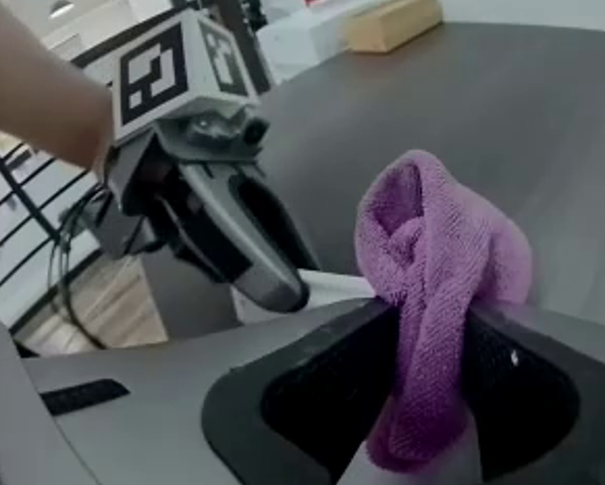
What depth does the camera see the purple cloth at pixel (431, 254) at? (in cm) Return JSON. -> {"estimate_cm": 9.5}
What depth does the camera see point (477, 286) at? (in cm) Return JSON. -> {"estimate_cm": 9.2}
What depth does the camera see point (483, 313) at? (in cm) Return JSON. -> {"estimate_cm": 8.7}
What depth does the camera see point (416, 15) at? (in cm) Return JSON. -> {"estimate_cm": 56.3}
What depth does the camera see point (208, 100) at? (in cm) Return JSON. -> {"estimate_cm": 17.5}
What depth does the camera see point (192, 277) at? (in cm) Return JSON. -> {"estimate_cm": 33.7}
